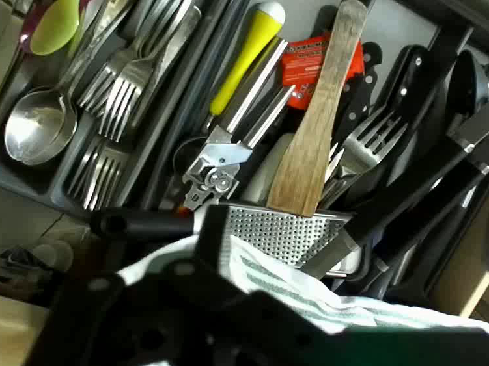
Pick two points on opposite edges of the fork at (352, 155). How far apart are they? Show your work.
Actual span ≈ 3.9 cm
Edge pixels: (342, 144), (368, 171)
Apparent span = √((368 - 342)² + (171 - 144)²) = 37 px
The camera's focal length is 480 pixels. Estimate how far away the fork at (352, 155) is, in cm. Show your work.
Depth = focal length × actual span / apparent span = 480 × 3.9 / 37 = 50.6 cm
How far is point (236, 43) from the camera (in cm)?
44.2
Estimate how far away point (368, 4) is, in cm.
44.6
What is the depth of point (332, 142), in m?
0.480
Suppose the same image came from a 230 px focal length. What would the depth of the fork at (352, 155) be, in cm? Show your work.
Depth = focal length × actual span / apparent span = 230 × 3.9 / 37 = 24.2 cm
